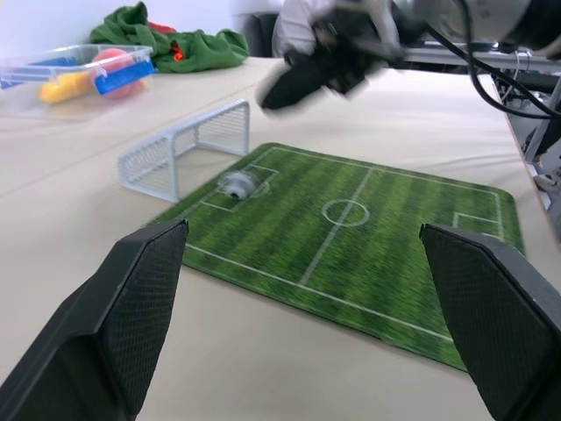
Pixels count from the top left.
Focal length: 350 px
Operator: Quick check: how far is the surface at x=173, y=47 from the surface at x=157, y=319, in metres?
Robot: ~0.776 m
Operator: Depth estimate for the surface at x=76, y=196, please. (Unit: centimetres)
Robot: ~28.2 cm
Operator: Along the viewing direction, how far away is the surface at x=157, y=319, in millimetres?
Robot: ~77 mm
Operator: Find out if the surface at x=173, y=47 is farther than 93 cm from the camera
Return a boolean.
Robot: False
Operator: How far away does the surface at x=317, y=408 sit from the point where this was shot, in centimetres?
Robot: ~13.7 cm
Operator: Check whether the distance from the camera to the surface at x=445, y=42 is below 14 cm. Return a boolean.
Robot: False
